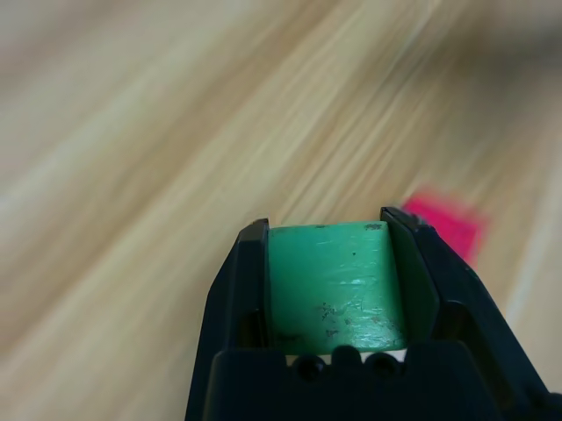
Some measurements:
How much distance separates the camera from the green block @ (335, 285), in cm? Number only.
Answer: 11.0
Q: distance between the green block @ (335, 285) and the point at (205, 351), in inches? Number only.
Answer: 1.8
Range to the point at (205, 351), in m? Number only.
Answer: 0.080
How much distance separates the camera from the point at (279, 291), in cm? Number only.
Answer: 11.1
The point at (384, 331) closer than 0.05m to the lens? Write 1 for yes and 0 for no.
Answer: 0
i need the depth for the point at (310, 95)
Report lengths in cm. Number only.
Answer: 26.0
